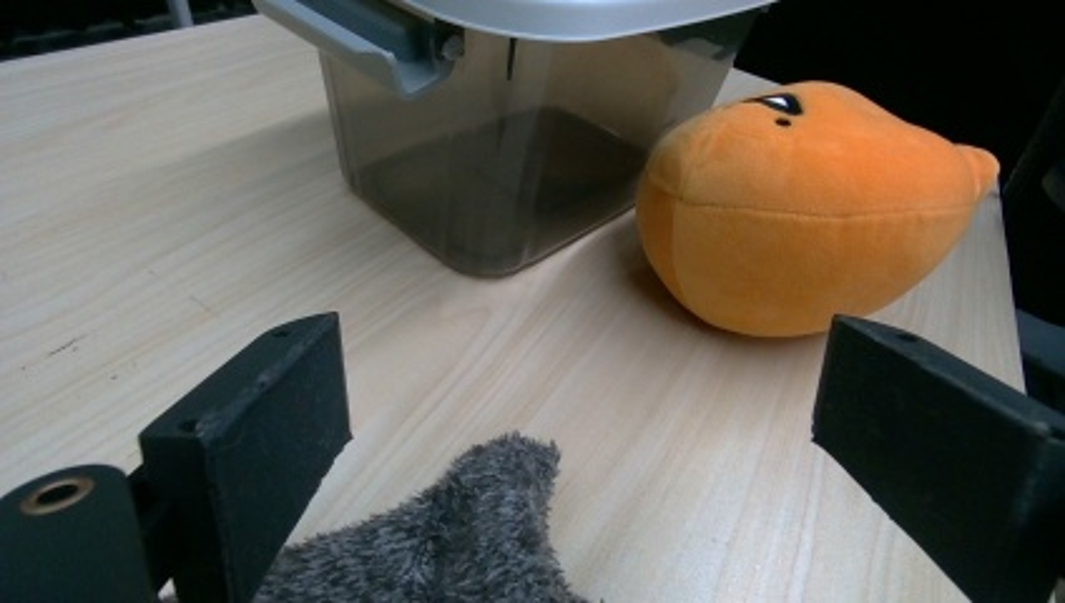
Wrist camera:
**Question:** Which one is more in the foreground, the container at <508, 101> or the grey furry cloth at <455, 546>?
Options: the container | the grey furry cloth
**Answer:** the grey furry cloth

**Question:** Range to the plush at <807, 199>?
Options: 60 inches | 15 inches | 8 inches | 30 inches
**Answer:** 8 inches

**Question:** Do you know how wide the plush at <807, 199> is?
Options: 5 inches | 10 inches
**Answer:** 5 inches

